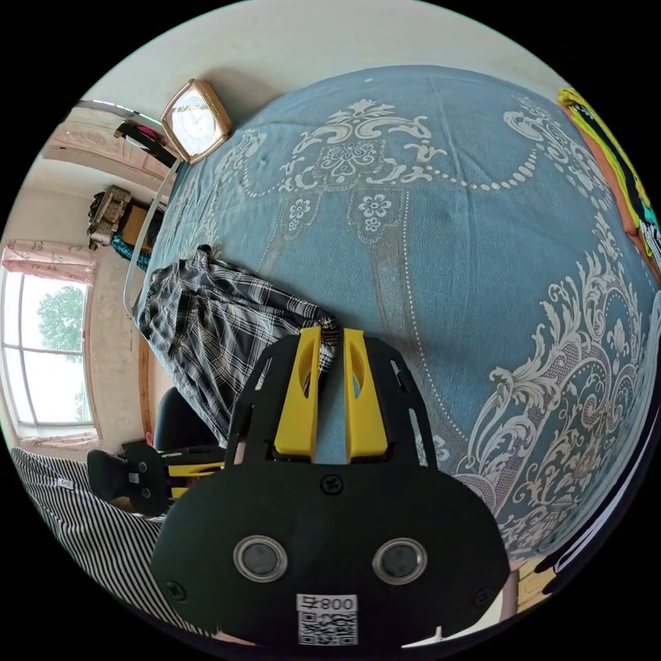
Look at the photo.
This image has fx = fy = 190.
the surface at 363,324 depth (from camera): 15.8 centimetres
the surface at 357,289 depth (from camera): 16.2 centimetres
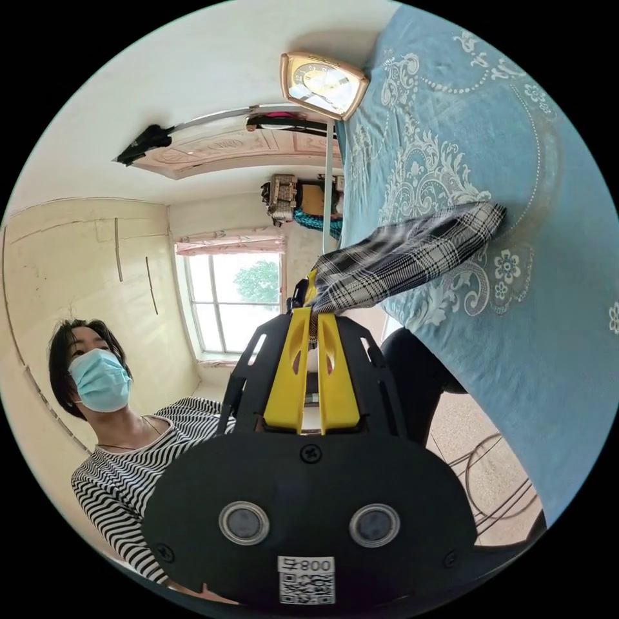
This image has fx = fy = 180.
the surface at 410,378 depth (from camera): 25.7 centimetres
the surface at 393,303 depth (from camera): 32.8 centimetres
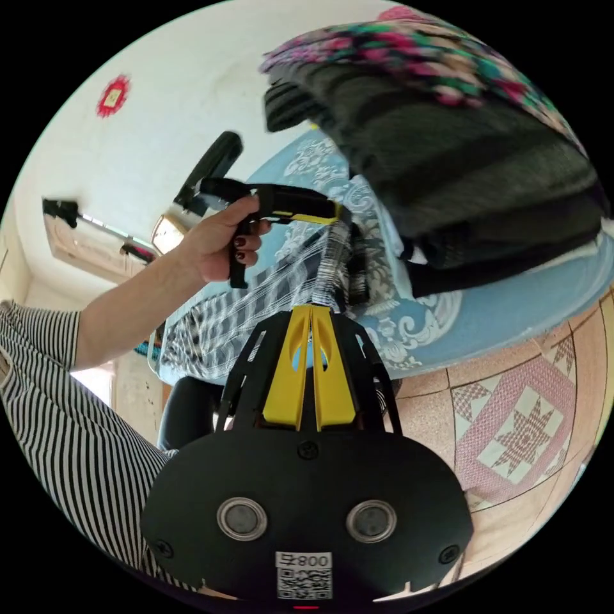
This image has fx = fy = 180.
the surface at 188,394 depth (from camera): 41.8 centimetres
the surface at 230,223 depth (from camera): 16.3 centimetres
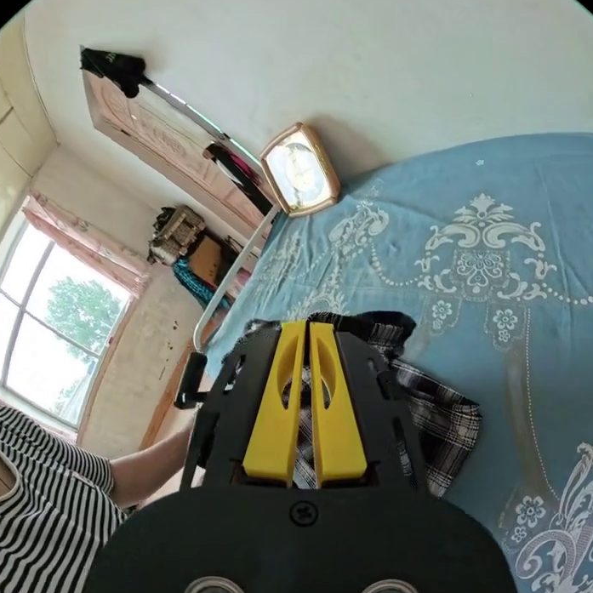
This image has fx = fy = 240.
the surface at 413,190 depth (from camera): 49.9 centimetres
the surface at 373,185 depth (from camera): 63.6 centimetres
